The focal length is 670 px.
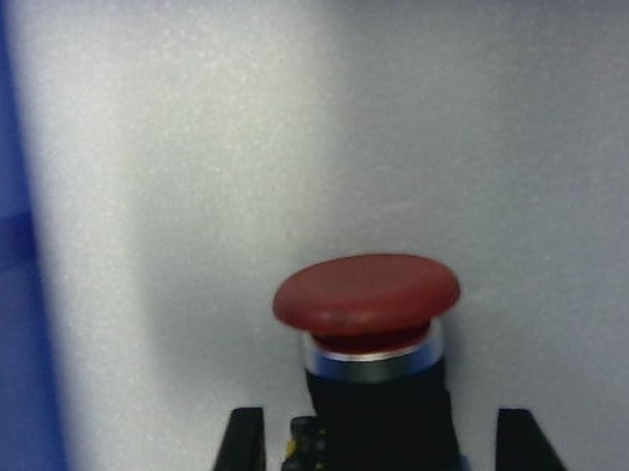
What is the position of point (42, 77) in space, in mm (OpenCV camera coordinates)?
(-62, -36, 154)

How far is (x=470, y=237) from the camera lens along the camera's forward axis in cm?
15.4

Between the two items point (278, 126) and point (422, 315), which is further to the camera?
point (278, 126)

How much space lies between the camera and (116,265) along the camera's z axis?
0.528 feet

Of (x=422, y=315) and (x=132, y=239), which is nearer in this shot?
(x=422, y=315)

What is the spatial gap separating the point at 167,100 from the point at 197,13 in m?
0.021

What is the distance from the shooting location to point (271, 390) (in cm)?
16.4

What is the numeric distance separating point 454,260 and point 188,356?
67 mm

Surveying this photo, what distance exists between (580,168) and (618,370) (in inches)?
1.93

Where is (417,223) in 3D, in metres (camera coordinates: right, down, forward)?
(0.024, -0.003, 0.154)

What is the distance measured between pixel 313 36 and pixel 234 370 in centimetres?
8.1

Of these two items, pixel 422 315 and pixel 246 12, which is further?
pixel 246 12

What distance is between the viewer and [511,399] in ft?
0.527

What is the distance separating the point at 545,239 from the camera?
0.501 feet

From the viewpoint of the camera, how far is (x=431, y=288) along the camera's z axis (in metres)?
0.131

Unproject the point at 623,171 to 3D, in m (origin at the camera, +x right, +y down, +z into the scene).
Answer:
(0.070, -0.014, 0.148)

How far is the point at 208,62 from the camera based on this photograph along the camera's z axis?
0.151 metres

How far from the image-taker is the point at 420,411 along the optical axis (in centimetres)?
13.3

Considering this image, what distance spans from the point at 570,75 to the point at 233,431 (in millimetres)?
105

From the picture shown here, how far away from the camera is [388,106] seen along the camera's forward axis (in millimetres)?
150

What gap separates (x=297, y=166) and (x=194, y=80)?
30 millimetres
